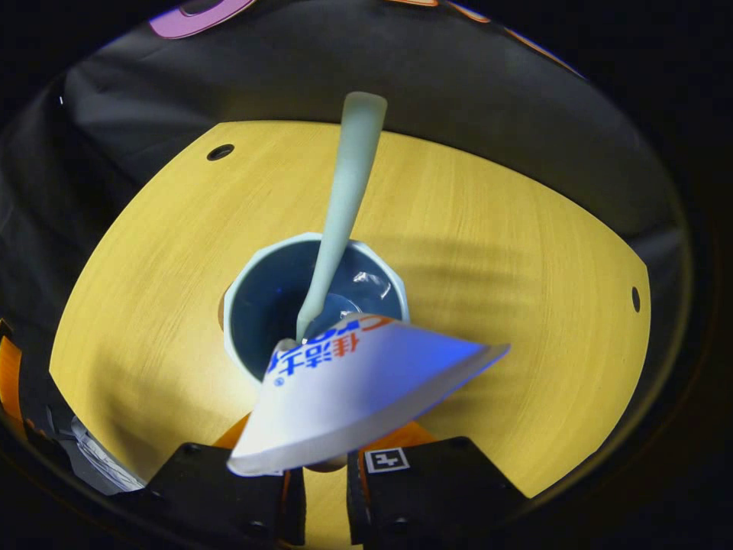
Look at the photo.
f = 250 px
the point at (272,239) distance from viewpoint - 23 centimetres
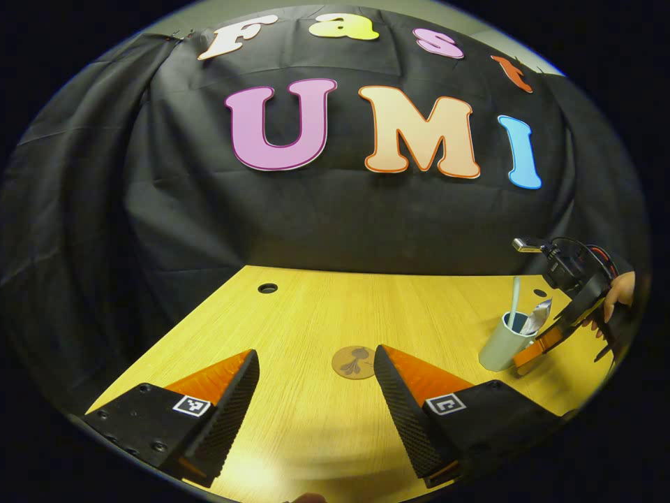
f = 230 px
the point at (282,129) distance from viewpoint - 49 centimetres
